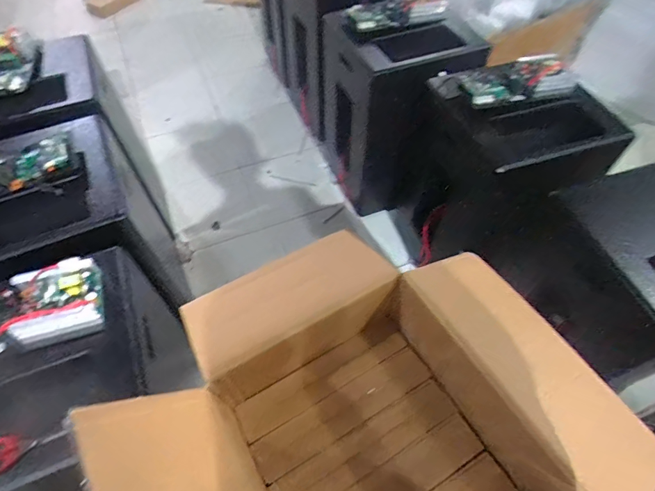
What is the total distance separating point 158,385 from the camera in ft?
2.508

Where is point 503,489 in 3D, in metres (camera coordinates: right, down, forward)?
(0.299, 0.414, 0.684)

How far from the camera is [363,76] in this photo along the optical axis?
1.330 m

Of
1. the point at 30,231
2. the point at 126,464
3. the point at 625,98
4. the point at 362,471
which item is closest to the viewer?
the point at 126,464

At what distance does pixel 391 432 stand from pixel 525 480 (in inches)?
9.17

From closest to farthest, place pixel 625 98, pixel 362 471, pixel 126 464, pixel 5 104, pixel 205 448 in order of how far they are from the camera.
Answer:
pixel 126 464
pixel 205 448
pixel 362 471
pixel 5 104
pixel 625 98

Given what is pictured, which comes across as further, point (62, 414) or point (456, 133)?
point (456, 133)

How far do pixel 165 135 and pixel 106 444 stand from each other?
6.080 feet

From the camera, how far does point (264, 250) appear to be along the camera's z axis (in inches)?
62.47

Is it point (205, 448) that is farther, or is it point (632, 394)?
point (632, 394)

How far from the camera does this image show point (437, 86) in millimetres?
1180

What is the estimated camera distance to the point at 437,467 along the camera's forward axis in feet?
2.379

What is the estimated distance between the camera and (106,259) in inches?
31.68

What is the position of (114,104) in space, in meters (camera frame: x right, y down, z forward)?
(-0.774, -0.511, 1.461)

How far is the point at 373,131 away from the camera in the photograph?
5.000 ft

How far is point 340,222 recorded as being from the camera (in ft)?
5.912

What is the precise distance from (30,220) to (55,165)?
0.138 meters

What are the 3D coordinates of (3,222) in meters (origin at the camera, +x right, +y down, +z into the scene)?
(-0.702, -0.051, 0.873)

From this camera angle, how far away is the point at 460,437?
2.430ft

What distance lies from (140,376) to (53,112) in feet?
2.819

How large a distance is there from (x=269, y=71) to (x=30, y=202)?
5.792ft

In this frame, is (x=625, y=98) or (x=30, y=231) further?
(x=625, y=98)

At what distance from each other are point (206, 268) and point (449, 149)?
40.63 inches
